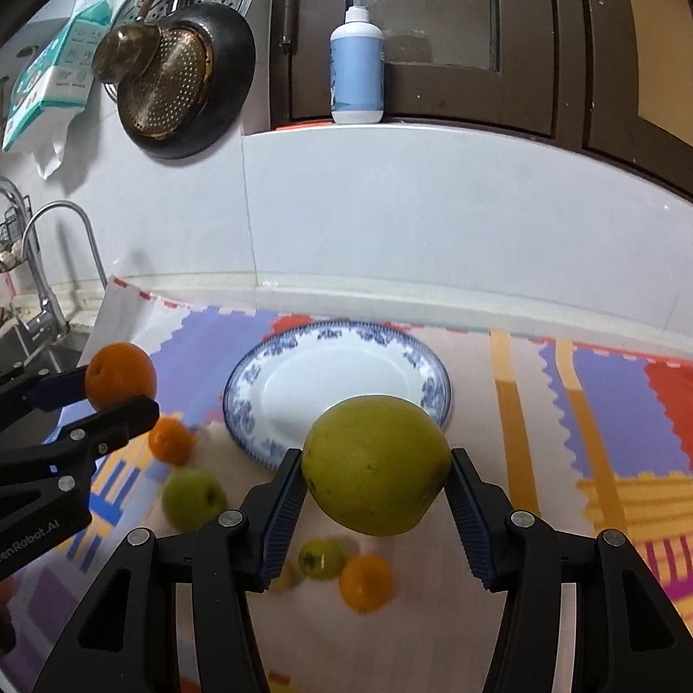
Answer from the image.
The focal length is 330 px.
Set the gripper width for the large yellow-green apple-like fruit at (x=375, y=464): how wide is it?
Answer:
It's about 4.5 cm across.
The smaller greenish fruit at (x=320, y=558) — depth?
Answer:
The depth is 16.7 cm.
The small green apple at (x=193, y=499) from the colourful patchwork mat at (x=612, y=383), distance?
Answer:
Somewhere around 43.3 cm.
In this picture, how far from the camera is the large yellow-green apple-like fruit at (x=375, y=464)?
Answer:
Looks like 9.0 cm.
